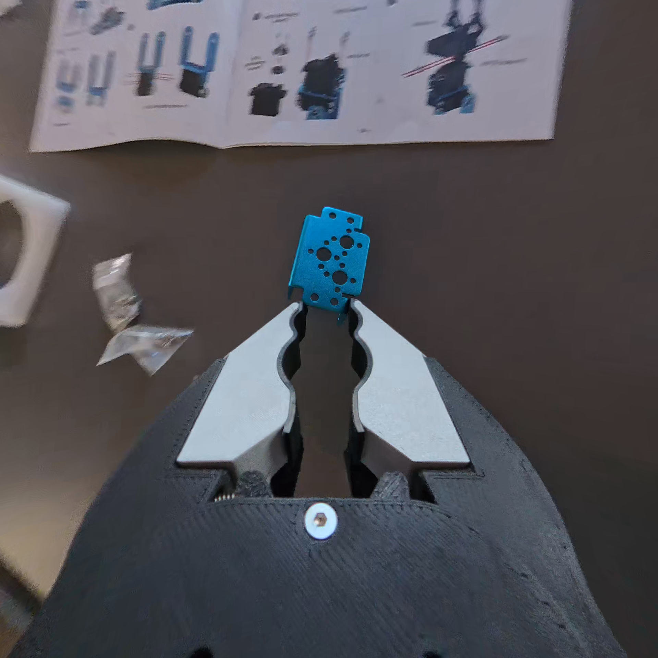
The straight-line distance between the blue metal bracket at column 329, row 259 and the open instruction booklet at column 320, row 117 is 11.3cm.
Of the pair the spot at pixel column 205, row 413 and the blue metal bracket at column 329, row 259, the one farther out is the blue metal bracket at column 329, row 259.
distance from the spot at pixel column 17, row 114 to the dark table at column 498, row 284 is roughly 44.7cm
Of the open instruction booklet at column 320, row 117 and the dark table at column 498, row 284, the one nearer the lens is the dark table.
